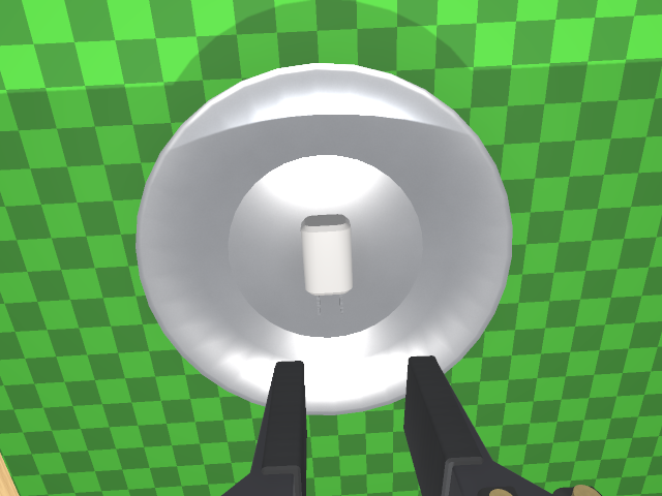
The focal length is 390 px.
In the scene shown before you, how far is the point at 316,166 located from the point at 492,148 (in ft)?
0.31

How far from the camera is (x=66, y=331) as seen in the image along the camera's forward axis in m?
0.24

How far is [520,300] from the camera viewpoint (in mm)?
241

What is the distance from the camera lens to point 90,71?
190mm

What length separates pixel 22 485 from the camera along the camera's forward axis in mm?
279

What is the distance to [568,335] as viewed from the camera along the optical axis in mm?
251

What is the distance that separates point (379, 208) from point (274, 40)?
0.10 meters

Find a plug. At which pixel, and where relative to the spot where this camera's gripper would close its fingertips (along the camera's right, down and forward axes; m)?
[327, 255], offset (-0.009, -0.039, 0.082)

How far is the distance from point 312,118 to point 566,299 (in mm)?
187

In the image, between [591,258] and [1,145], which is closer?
[1,145]

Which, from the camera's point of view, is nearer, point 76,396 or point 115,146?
point 115,146

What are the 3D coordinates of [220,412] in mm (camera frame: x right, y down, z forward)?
(-74, 110, 263)

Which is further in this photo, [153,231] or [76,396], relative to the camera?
[76,396]

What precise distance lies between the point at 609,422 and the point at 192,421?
0.948 feet

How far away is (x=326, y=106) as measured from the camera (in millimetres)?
185

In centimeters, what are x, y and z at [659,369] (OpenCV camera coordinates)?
(21.9, 8.1, 26.2)

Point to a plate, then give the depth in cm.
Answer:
(295, 172), 20.6 cm

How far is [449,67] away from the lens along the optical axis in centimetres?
19.5

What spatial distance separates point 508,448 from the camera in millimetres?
282
